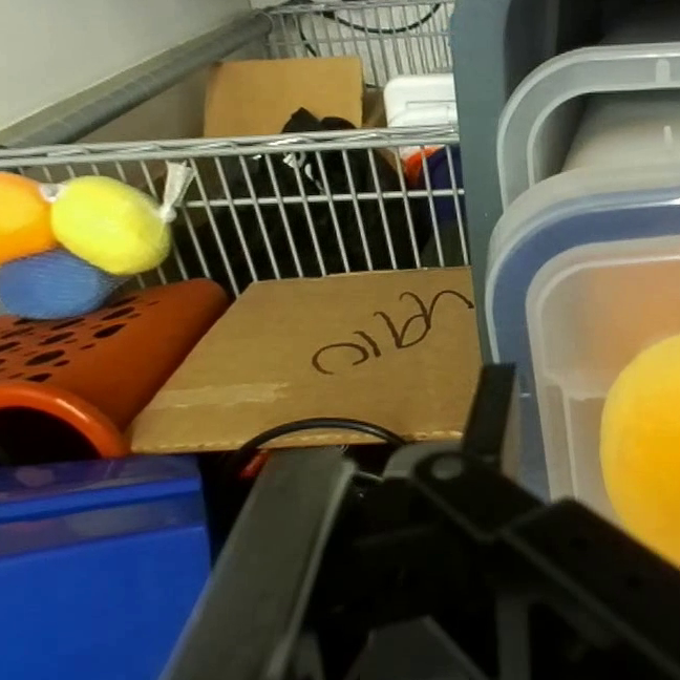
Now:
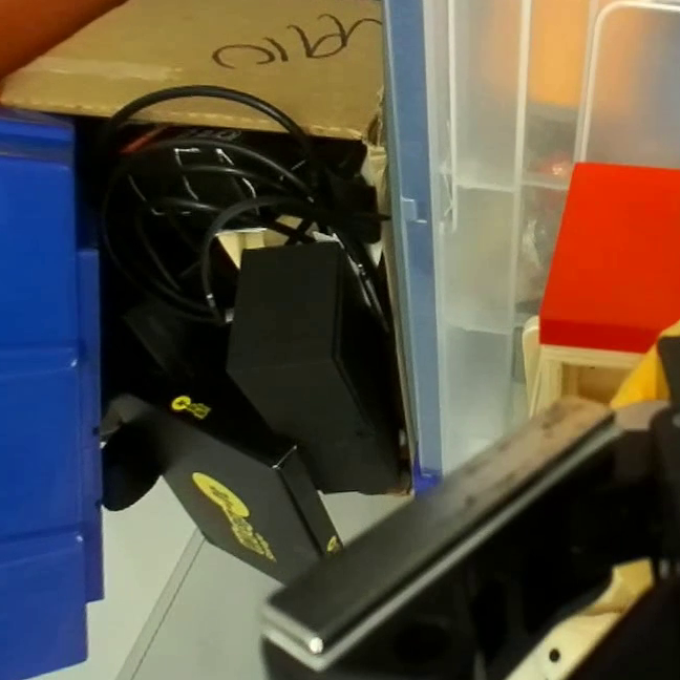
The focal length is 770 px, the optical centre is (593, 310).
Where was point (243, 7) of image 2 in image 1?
[330, 298]
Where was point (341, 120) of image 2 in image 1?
[442, 421]
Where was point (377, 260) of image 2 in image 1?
hidden
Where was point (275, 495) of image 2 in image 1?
out of view
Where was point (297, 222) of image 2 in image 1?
hidden
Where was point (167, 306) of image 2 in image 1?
hidden
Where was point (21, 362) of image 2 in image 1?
out of view
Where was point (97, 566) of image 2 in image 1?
out of view
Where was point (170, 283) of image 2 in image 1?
hidden
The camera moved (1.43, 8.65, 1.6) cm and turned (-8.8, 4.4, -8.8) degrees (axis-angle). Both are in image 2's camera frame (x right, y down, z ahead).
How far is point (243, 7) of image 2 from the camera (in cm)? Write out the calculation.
Same point in image 1: (330, 298)
Lens distortion: small
Without the rotation = (330, 298) rotated by (8.8, -4.4, 8.8) degrees = (271, 130)
Parallax in y = 130 − 7 = 123 px
Pixels from centre = 130 − 310 = -180 px
Depth = (focal length × move down − pixels from centre × move ahead) ÷ parallax = (770 × 8.65 − (-180) × 1.6) ÷ 123 = (6660.5 − (-288)) ÷ 123 = 6948.5 ÷ 123 = 56.5 cm
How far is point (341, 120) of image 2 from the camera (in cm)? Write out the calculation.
Same point in image 1: (442, 421)
Lens distortion: small
Without the rotation = (442, 421) rotated by (8.8, -4.4, 8.8) degrees = (375, 274)
Parallax in y = 274 − 120 = 154 px
Pixels from centre = 274 − 310 = -36 px
Depth = (focal length × move down − pixels from centre × move ahead) ÷ parallax = (770 × 8.65 − (-36) × 1.6) ÷ 154 = (6660.5 − (-57.6)) ÷ 154 = 6718.1 ÷ 154 = 43.6 cm
